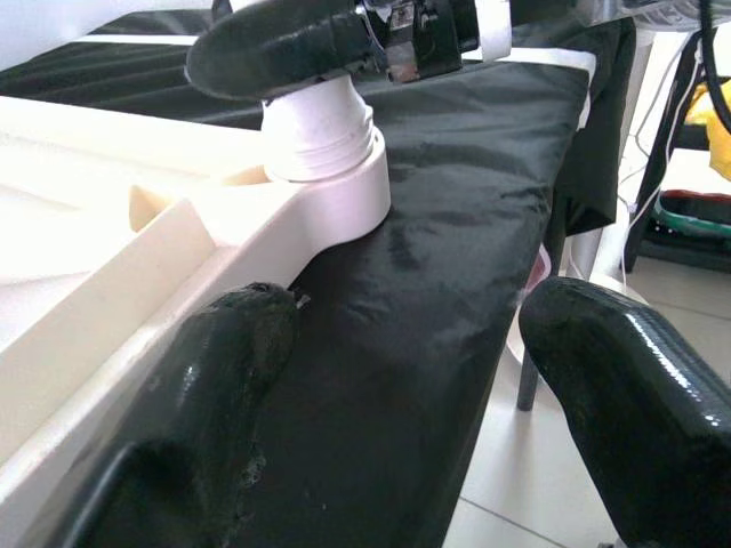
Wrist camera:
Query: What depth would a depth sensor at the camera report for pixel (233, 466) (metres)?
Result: 0.066 meters
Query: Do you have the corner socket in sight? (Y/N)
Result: Y
